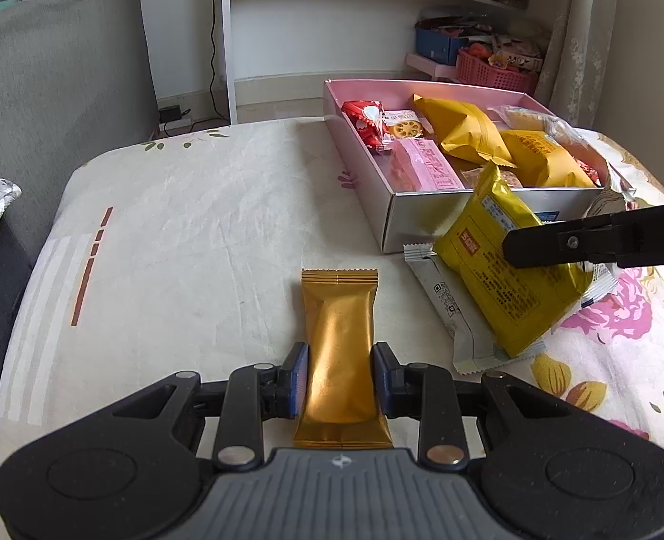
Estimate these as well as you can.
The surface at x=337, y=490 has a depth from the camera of 52mm.
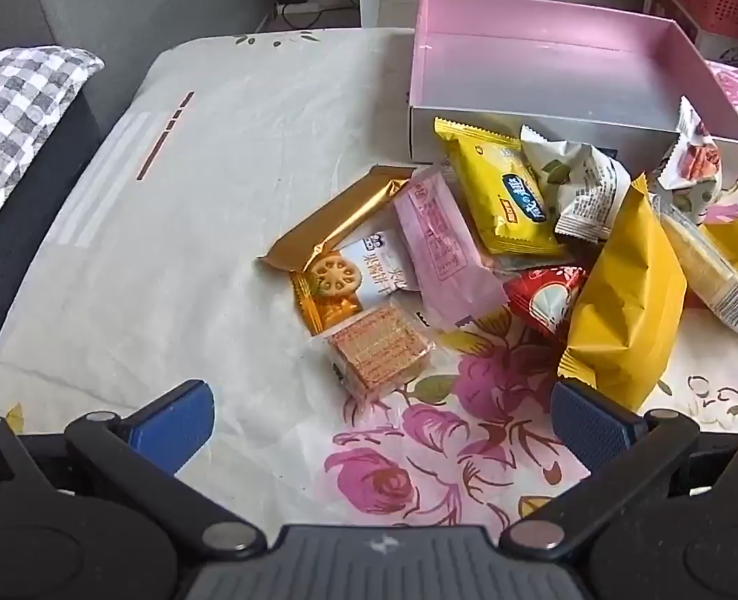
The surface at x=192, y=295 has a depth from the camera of 298mm.
